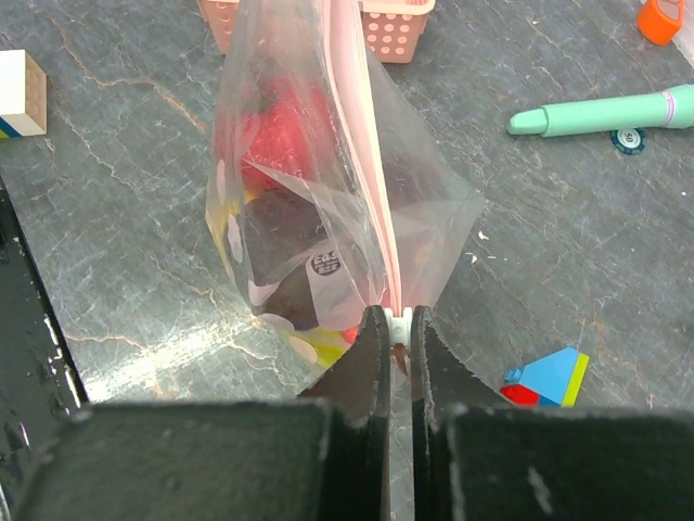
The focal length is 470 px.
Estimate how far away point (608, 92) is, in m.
0.519
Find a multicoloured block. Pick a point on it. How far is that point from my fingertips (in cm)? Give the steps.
Where the fingertips would meet: pixel (403, 315), depth: about 15.0 cm
Multicoloured block: pixel (0, 102), depth: about 38.0 cm
Forward = object depth - fingertip depth = 38.0 - 15.0 = 23.0 cm
Right of the fingertips: about -33.2 cm
Down from the fingertips: about -14.7 cm
Distance = sqrt(forward^2 + right^2 + down^2) = sqrt(23.0^2 + (-33.2)^2 + (-14.7)^2) = 43.0 cm
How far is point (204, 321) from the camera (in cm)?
38.2
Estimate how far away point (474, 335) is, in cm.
41.2
